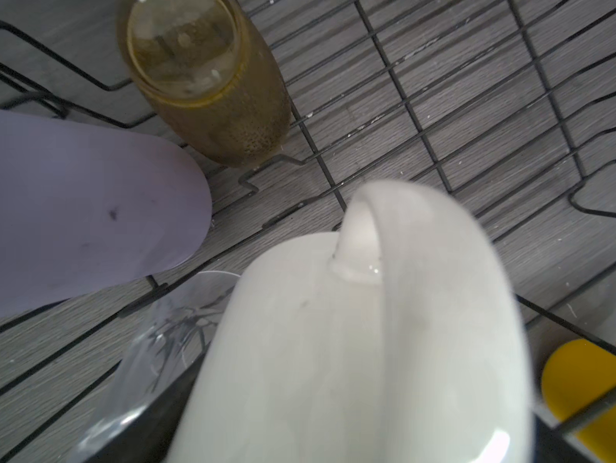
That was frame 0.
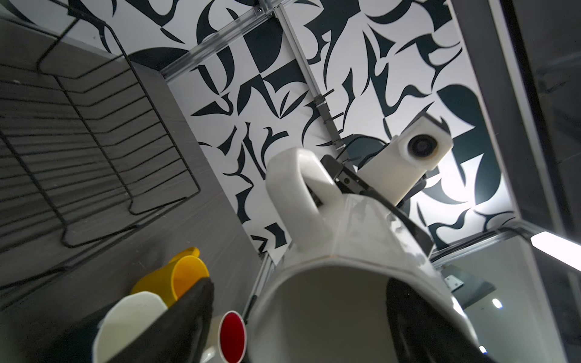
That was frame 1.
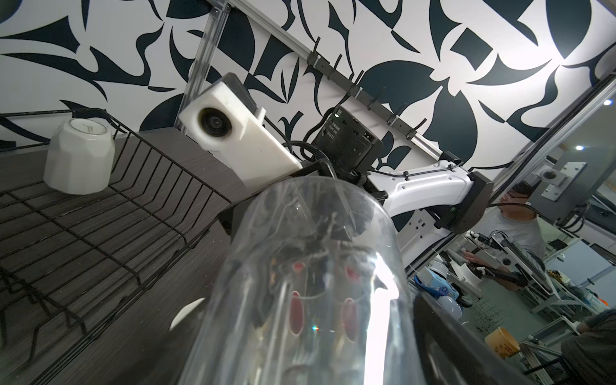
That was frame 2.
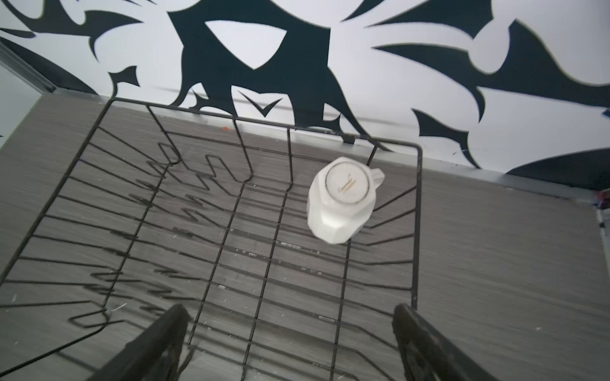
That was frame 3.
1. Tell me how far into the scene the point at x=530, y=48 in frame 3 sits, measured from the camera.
22.5 centimeters
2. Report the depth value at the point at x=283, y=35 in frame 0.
20.0 centimeters
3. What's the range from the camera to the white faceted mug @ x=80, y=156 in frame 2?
35.9 centimeters
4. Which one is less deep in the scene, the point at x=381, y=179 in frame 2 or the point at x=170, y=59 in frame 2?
The point at x=381, y=179 in frame 2
